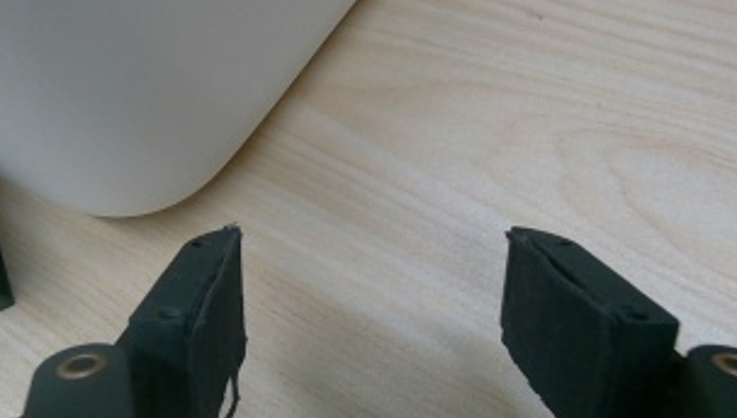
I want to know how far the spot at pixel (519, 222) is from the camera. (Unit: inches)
About 5.3 inches
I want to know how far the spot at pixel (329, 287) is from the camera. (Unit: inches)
About 5.1 inches
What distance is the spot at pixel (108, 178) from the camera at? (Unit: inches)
About 4.6 inches
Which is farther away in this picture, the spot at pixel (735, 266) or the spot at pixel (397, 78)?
The spot at pixel (397, 78)
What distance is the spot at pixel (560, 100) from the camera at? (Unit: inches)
About 6.0 inches
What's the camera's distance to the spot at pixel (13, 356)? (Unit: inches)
About 5.0 inches
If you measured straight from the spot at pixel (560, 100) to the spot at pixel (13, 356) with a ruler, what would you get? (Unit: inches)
About 6.3 inches
